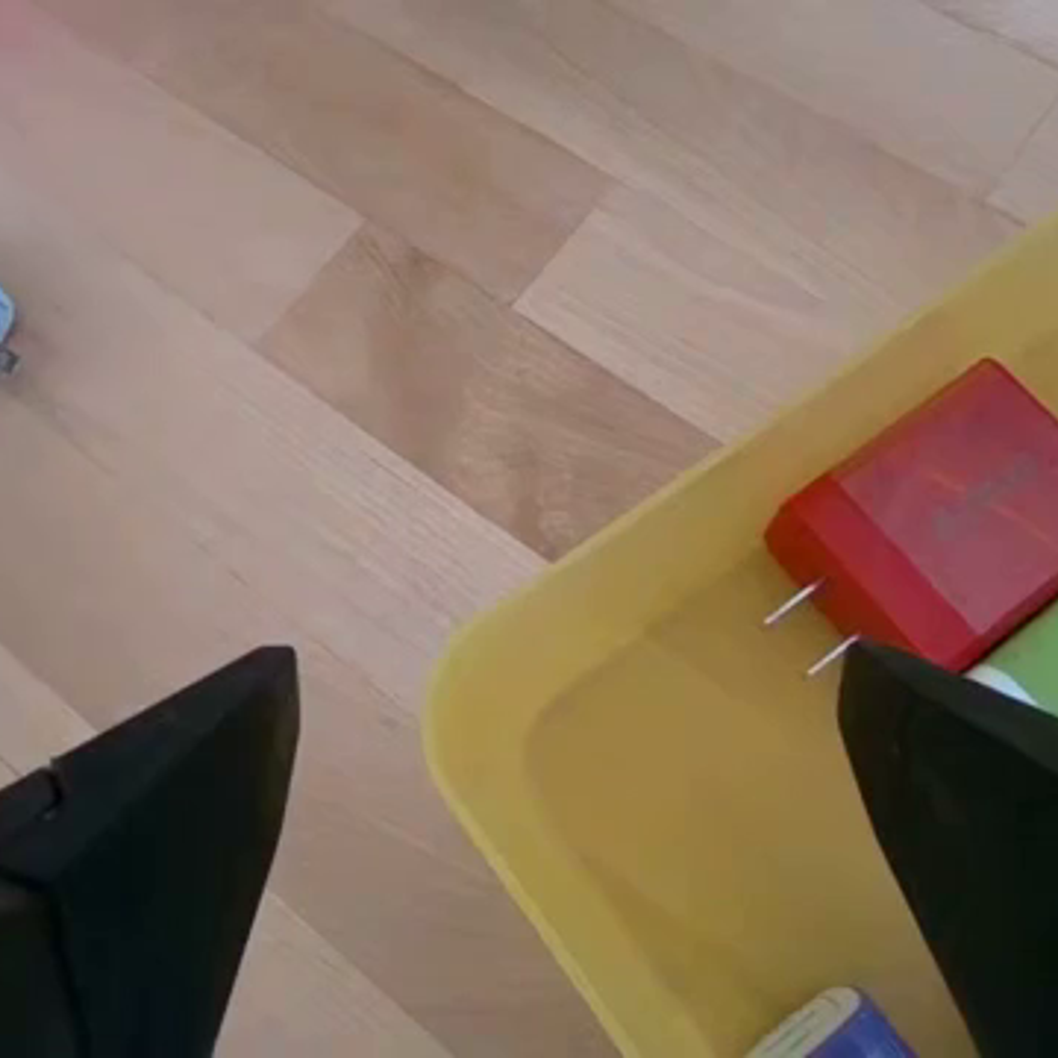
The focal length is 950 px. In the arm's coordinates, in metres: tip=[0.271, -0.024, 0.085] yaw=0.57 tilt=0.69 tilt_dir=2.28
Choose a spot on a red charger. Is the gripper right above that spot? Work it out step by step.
Red charger: at (938, 539)
Where the gripper would land: (601, 765)
Offset right in the image ~ 0.067 m
Offset up in the image ~ 0.039 m
Image right, in the arm's axes = (cos(yaw), sin(yaw)) = (cos(0.57), sin(0.57)) = (0.842, 0.540)
Image up, in the arm's axes = (-sin(yaw), cos(yaw)) = (-0.540, 0.842)
Move = offset right * image right + offset up * image up = 0.067 * (0.842, 0.540) + 0.039 * (-0.540, 0.842) = (0.035, 0.069) m
Target = tip + move = (0.271, -0.024) + (0.035, 0.069) = (0.306, 0.045) m
Distance to move = sqrt(0.035**2 + 0.069**2) = 0.077 m
Lined up (within 0.02 m)? 0.077 >= 0.02, so no
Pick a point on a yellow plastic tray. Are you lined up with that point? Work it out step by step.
Yellow plastic tray: at (630, 724)
Where the gripper would land: (601, 765)
Offset right in the image ~ 0.007 m
Offset up in the image ~ 0.009 m
Image right, in the arm's axes = (cos(yaw), sin(yaw)) = (cos(0.57), sin(0.57)) = (0.842, 0.540)
Image up, in the arm's axes = (-sin(yaw), cos(yaw)) = (-0.540, 0.842)
Move = offset right * image right + offset up * image up = 0.007 * (0.842, 0.540) + 0.009 * (-0.540, 0.842) = (0.001, 0.011) m
Target = tip + move = (0.271, -0.024) + (0.001, 0.011) = (0.272, -0.013) m
Distance to move = sqrt(0.001**2 + 0.011**2) = 0.011 m
Lined up (within 0.02 m)? 0.011 < 0.02, so yes
